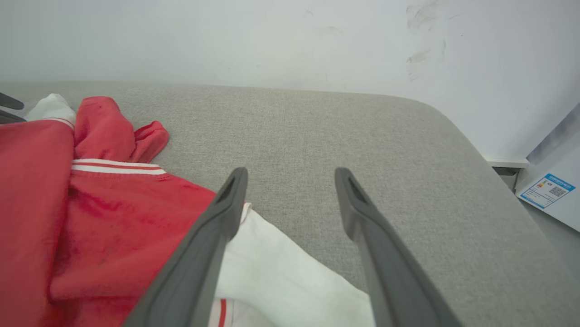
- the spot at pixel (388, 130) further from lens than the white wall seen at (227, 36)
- No
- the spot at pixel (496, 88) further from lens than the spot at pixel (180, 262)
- Yes
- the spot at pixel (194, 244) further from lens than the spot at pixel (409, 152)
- No
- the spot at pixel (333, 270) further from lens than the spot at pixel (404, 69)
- No
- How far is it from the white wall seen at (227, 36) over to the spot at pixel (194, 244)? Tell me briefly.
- 51.8cm
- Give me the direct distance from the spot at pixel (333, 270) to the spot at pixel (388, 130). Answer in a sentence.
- I'd say 22.2cm.
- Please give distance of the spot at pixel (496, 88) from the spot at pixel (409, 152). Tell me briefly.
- Around 49.3cm.
